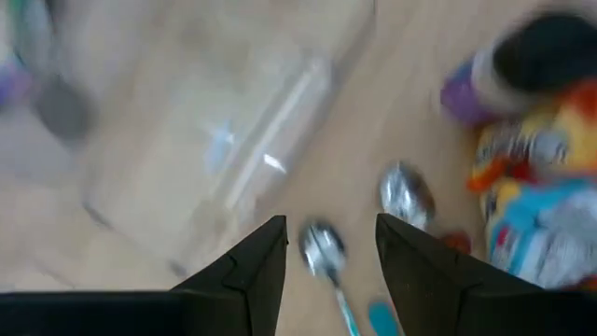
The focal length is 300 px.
Distance from the jaw tips to the shiny spoon located at (324, 251) along the approach axis? Round it.
Answer:
0.12 metres more.
by how far is the shiny spoon located at (324, 251) above or below the gripper axis in the wrist cam image
Round it.
Answer:
I'd say 0.09 metres down.
